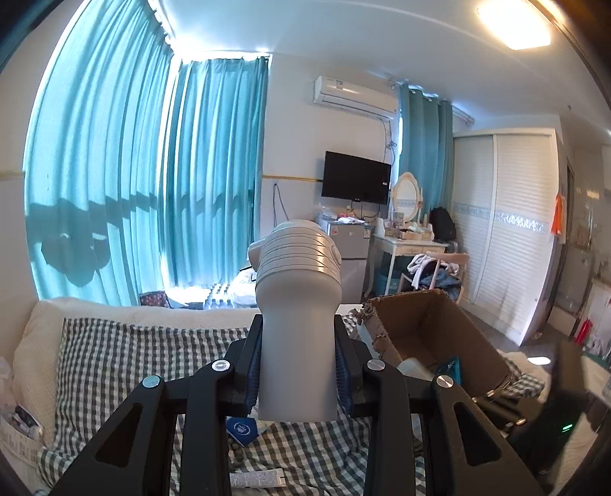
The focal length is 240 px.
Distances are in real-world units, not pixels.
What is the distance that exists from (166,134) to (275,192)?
117.9 centimetres

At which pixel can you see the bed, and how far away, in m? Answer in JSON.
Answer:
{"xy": [115, 343], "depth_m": 0.367}

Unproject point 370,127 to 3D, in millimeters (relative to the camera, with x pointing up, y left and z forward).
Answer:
(1373, -763, 2024)

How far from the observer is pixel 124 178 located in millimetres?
1077

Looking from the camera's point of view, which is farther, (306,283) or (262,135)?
(262,135)

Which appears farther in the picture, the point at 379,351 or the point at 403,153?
the point at 403,153

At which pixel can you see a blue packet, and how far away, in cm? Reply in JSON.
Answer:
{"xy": [241, 429], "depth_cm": 29.1}

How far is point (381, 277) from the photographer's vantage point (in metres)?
2.23

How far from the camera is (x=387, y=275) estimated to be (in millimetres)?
2105

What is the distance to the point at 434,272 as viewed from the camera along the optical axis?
1.58 m

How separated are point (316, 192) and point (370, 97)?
1.14 metres

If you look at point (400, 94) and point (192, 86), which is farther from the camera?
point (400, 94)

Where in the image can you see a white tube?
(256,479)

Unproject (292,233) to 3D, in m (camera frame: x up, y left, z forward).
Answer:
(0.014, 0.002, 0.111)

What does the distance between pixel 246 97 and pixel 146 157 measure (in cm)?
106.3

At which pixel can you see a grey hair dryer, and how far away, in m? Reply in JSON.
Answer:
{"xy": [296, 301], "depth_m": 0.093}

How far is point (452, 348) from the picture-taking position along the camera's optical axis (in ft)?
1.37

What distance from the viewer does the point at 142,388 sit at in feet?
0.19

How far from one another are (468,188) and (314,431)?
288.2 cm

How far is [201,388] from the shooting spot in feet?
0.20

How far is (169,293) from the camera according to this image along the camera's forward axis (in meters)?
1.97
